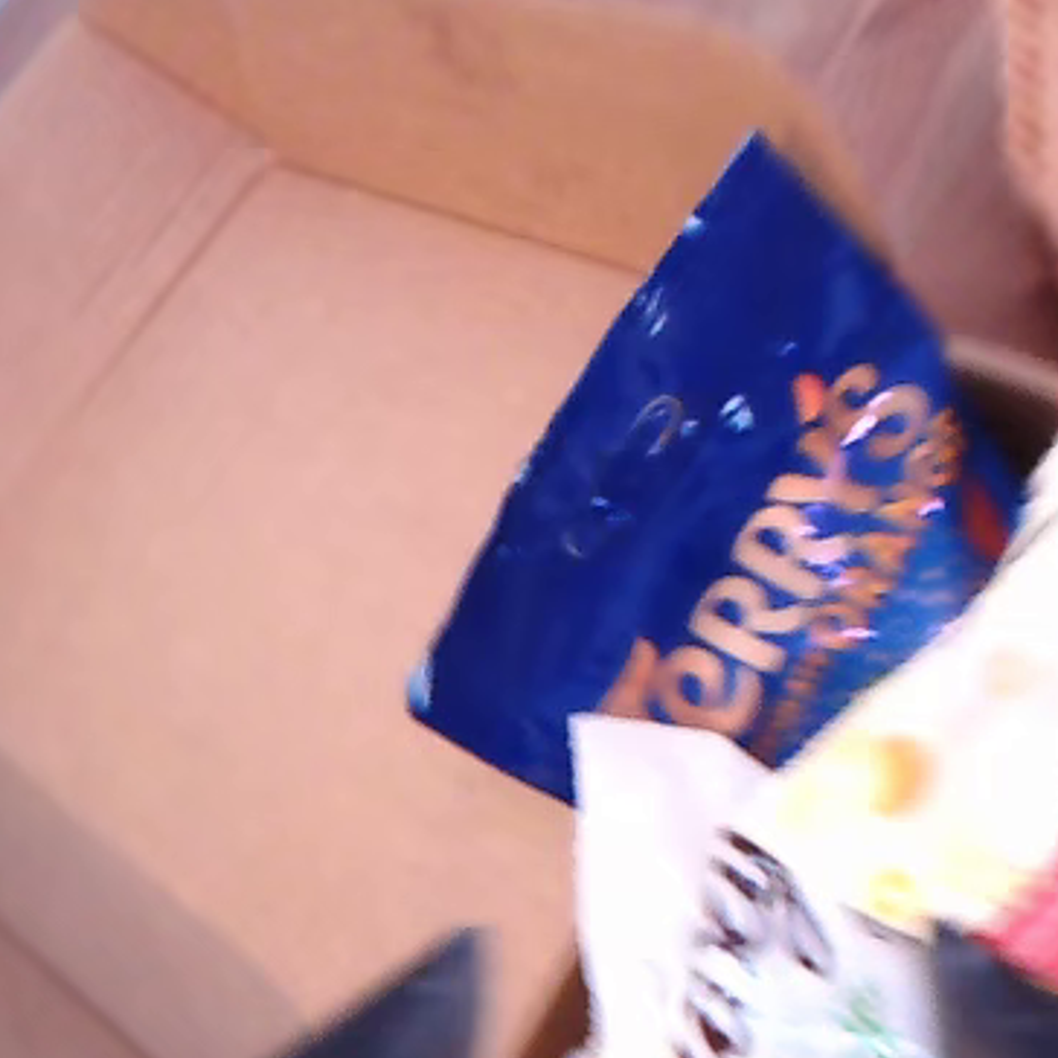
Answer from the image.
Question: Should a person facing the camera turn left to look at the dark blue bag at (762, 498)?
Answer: yes

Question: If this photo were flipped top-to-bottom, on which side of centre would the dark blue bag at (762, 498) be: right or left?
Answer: right

